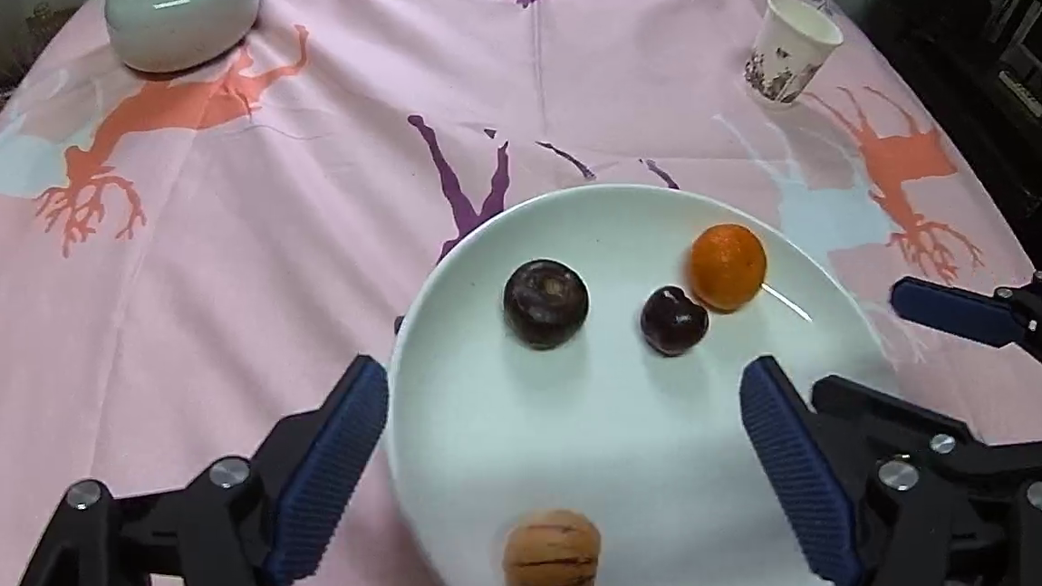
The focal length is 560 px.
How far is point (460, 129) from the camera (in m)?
0.350
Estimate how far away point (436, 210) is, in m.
0.315
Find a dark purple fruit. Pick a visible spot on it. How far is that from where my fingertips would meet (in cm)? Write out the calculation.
Where the fingertips would meet: pixel (560, 358), depth ≈ 13.1 cm
Dark purple fruit: pixel (544, 298), depth ≈ 25.7 cm
Ahead = object depth − fingertip depth = 25.7 − 13.1 = 12.6 cm
Right of the fingertips ≈ -0.8 cm
Down from the fingertips ≈ 0.5 cm
Total distance = √(ahead² + right² + down²) = √(12.6² + (-0.8)² + 0.5²) = 12.6 cm
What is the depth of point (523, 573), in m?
0.163
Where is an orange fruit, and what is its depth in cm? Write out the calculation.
Position in the image: (730, 262)
Edge pixels: (727, 224), (727, 312)
Size in the image = 312 − 224 = 88 px
Physical size ≈ 4.7 cm
Depth = focal length × physical size / size in the image = 560 × 4.7 / 88 = 29.9 cm
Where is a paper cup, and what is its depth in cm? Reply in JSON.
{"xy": [795, 41], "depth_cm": 40.2}
